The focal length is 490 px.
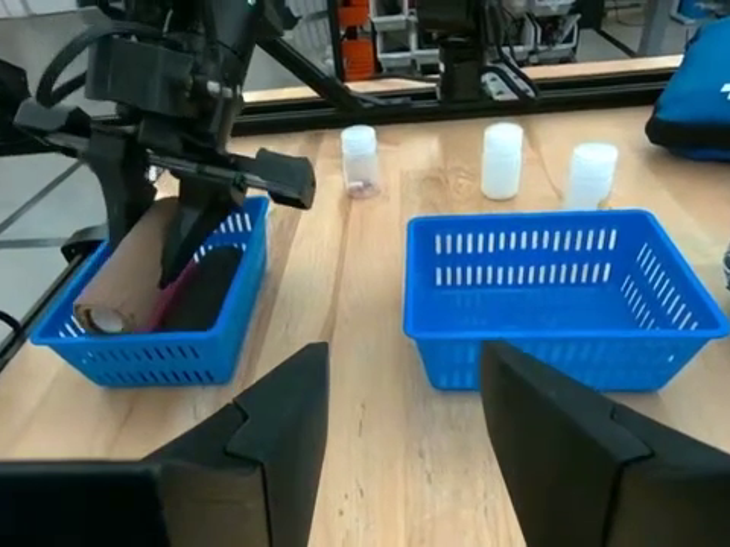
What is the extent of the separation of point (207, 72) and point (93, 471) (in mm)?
272

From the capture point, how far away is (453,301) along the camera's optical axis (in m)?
0.343

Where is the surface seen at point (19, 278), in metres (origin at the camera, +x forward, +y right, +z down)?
(1.873, -1.341, 0.021)

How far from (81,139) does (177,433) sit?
0.185 metres

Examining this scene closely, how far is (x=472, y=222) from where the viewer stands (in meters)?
0.324

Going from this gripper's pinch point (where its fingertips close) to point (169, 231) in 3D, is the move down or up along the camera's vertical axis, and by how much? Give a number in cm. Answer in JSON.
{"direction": "up", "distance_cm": 4.5}

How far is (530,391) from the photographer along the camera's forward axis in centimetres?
8.2

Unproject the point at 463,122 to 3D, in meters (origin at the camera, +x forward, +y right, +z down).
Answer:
(0.595, 0.117, -0.181)

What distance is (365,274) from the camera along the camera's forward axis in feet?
1.247

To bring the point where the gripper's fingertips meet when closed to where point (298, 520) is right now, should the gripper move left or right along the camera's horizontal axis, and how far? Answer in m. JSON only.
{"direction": "left", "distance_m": 0.018}

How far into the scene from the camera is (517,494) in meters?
0.088

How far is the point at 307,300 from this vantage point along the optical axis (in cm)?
36.2

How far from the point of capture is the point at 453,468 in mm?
247

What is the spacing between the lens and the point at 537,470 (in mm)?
80

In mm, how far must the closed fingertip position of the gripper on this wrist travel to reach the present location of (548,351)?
161

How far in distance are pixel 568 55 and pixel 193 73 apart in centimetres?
216.9

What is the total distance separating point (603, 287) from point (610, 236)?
38 millimetres

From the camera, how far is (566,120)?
1.880 ft

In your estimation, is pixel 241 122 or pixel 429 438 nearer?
pixel 429 438

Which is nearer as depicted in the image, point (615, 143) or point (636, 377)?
point (636, 377)

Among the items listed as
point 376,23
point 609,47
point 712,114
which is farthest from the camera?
point 609,47

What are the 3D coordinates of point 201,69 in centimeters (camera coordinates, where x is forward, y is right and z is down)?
(26.2, -8.7, -10.9)

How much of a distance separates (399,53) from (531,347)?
2478 mm

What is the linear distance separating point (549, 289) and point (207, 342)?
0.743 ft

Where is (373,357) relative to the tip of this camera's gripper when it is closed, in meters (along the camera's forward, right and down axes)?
(0.203, -0.003, 0.034)

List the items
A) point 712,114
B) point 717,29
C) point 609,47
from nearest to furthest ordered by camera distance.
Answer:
point 712,114 → point 717,29 → point 609,47
